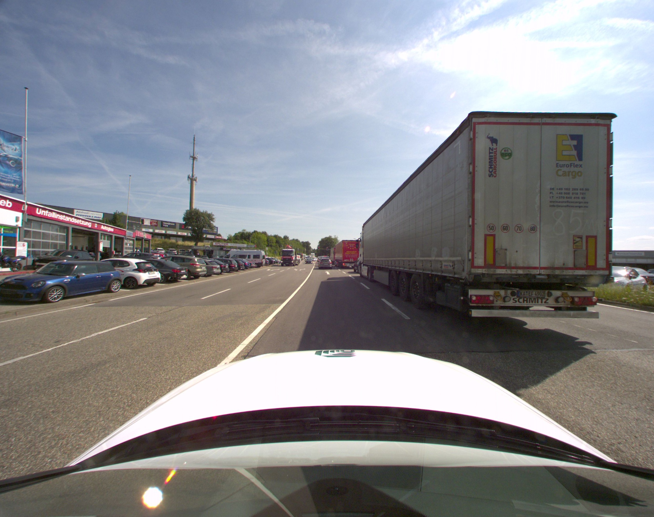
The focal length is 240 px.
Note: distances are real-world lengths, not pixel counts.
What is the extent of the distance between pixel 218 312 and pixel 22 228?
19.6 m

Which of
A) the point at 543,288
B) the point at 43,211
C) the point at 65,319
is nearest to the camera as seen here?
the point at 543,288

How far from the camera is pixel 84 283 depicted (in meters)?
10.0

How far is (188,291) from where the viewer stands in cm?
1183

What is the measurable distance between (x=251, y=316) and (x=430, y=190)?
5582mm

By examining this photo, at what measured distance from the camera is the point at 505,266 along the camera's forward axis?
445 centimetres

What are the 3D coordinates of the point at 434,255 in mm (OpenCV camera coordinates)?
(2438, -40, 5825)

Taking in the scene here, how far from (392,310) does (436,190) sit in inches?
133

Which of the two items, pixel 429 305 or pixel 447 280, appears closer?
pixel 447 280

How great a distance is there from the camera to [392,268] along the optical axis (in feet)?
32.3

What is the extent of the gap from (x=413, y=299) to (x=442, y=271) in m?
2.26

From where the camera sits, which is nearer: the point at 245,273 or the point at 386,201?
the point at 386,201

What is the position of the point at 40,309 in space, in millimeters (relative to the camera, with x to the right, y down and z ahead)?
(-9088, 1610, 7632)

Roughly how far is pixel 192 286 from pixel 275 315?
10016 mm

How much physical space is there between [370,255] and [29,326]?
13.0 metres

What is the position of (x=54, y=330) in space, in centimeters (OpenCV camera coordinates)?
(-641, 168, 567)

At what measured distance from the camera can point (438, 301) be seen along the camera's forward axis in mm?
5966

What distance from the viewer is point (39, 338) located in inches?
199

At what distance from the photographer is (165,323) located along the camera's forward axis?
20.0ft

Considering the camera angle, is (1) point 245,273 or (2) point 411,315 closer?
(2) point 411,315

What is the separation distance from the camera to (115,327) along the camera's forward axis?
582 cm

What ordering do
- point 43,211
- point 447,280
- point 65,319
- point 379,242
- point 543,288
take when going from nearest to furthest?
point 543,288, point 447,280, point 65,319, point 379,242, point 43,211

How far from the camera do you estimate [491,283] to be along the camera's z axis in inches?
240
